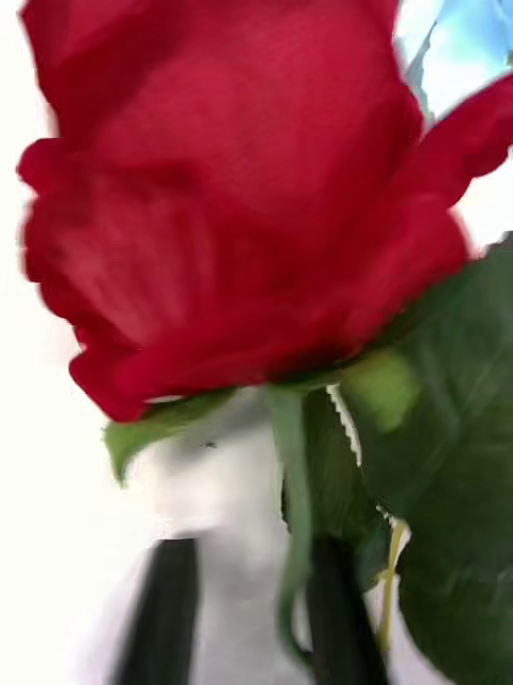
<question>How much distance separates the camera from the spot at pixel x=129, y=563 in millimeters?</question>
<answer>108</answer>
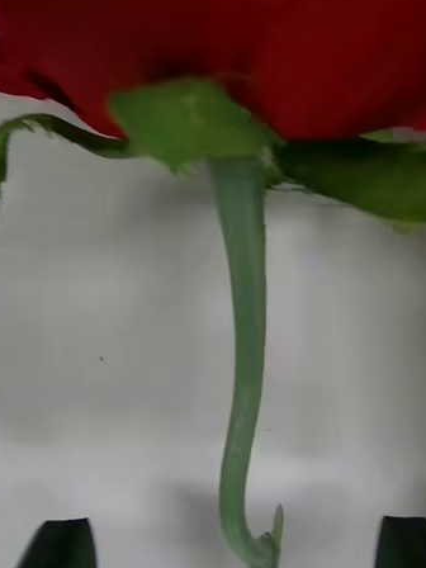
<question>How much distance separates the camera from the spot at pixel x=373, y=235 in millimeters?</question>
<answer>104</answer>
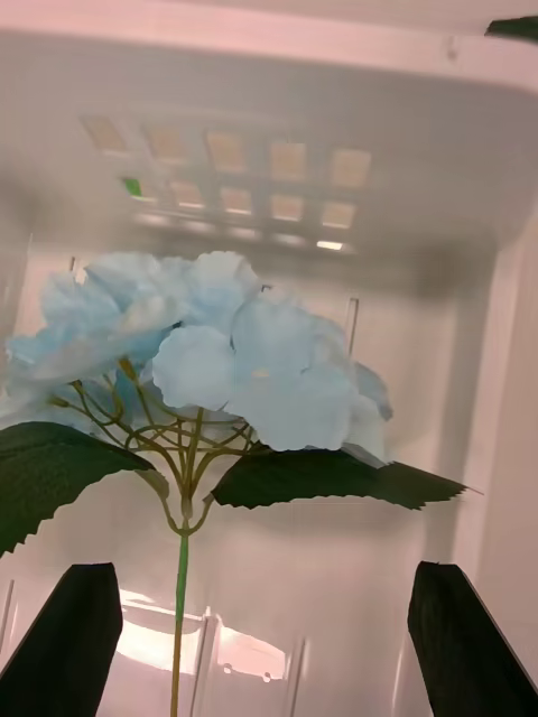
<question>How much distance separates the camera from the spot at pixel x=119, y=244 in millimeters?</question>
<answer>244</answer>
